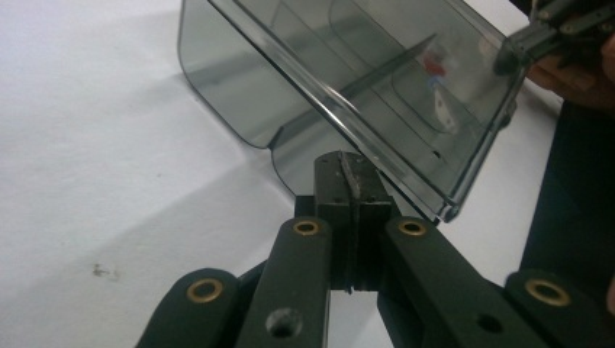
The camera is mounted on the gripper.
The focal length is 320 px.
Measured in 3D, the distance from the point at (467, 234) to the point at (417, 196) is 10 centimetres.
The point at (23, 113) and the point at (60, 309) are 7 centimetres apart.
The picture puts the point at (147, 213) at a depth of 11 centimetres.
